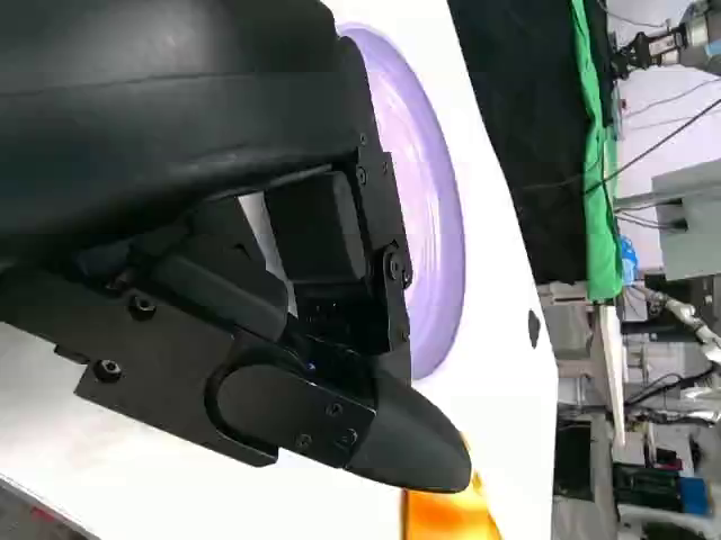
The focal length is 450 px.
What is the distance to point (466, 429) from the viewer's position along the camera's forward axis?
1.243 ft

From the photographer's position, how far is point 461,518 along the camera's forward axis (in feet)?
0.906

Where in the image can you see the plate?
(434, 225)

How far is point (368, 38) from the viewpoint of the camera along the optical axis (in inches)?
9.83

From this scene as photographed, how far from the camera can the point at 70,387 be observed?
0.121m

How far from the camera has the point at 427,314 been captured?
0.959ft

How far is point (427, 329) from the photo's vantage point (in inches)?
11.30

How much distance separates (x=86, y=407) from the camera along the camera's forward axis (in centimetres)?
12.4
